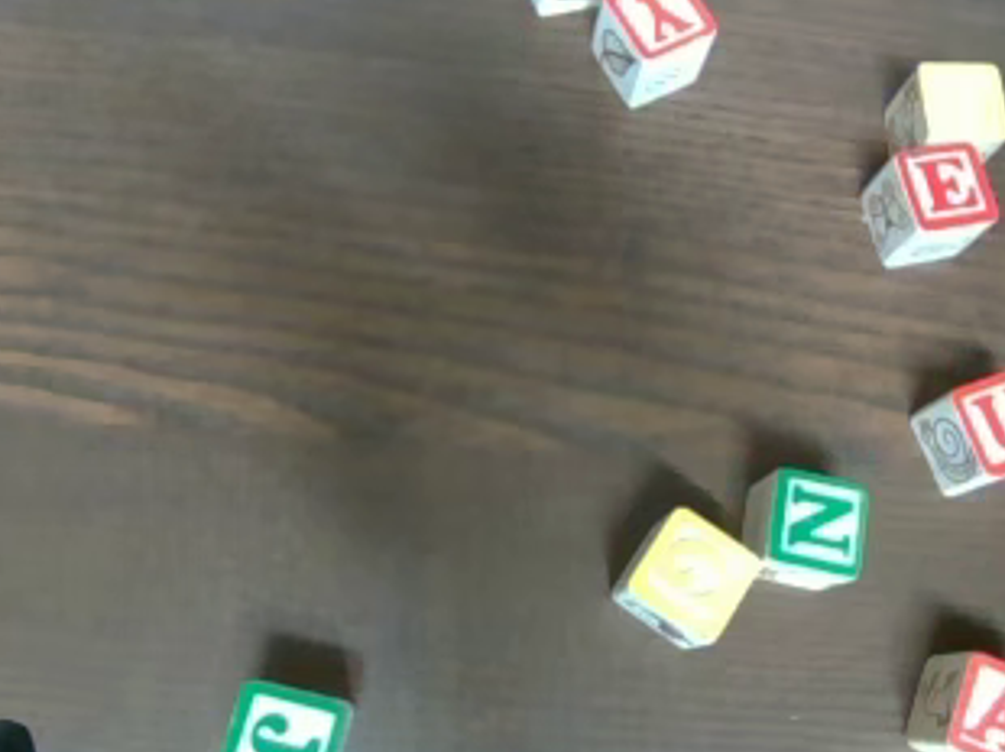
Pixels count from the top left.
Query: For this image, determine the depth of the yellow block located at (695, 572). Answer in centimeters.
Result: 30.7
Query: What's the yellow block located at (695, 572)'s width, in centimeters?
Result: 3.2
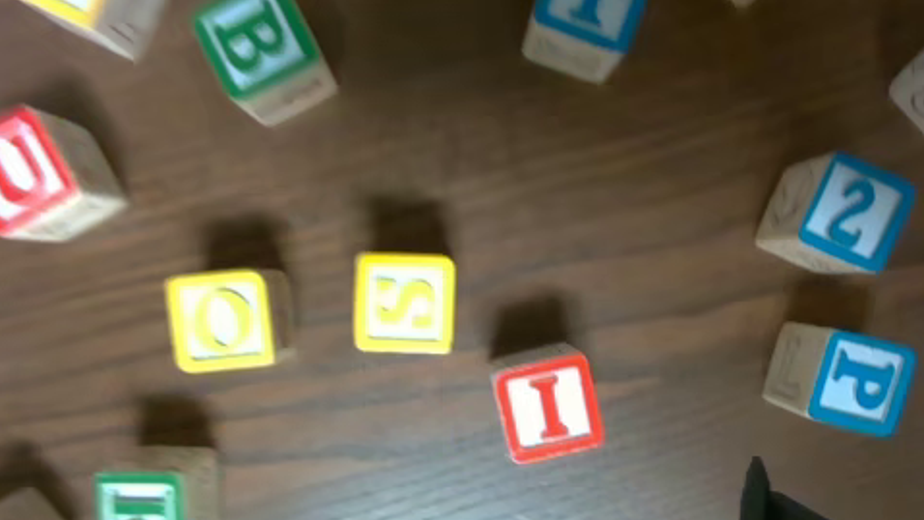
Query: For this image, determine the depth of the cube located at (841, 203). Answer in centimeters.
Result: 19.5
